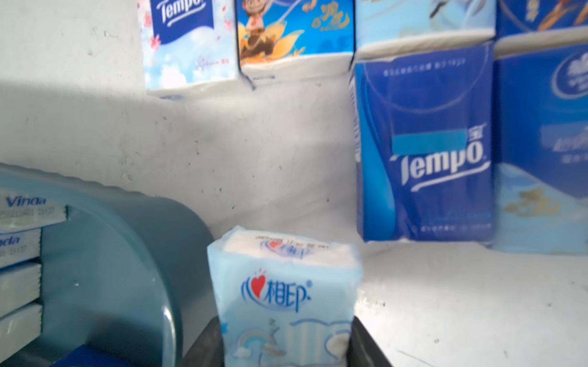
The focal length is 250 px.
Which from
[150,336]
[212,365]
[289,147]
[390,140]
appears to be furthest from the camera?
[150,336]

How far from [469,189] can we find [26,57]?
27.3 cm

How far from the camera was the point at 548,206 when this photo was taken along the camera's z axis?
97 millimetres

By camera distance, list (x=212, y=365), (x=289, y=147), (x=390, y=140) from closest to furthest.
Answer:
(x=212, y=365), (x=390, y=140), (x=289, y=147)

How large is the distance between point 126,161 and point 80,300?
0.337ft

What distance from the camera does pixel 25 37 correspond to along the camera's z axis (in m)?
0.163

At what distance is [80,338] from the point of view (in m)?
0.171

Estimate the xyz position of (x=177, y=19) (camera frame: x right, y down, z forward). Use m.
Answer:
(-0.056, -0.073, 0.117)

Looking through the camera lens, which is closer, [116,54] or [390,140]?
[390,140]

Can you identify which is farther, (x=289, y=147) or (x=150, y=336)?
(x=150, y=336)

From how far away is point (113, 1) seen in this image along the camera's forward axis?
0.151 metres

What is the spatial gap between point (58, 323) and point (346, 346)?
0.221m

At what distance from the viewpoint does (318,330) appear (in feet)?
0.228

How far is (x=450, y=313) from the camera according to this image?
5.18 inches

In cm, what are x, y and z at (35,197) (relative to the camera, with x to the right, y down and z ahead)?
(-15.6, 0.8, 14.2)

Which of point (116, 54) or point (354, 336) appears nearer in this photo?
point (354, 336)

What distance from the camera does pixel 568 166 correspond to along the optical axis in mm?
94

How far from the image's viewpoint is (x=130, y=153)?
0.155m

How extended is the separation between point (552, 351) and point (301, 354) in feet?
0.465

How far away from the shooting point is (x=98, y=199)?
0.085 meters

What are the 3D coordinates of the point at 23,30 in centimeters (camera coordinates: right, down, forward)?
(-18.4, -9.7, 16.2)

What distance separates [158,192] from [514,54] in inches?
7.37

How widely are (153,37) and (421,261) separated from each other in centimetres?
17.4
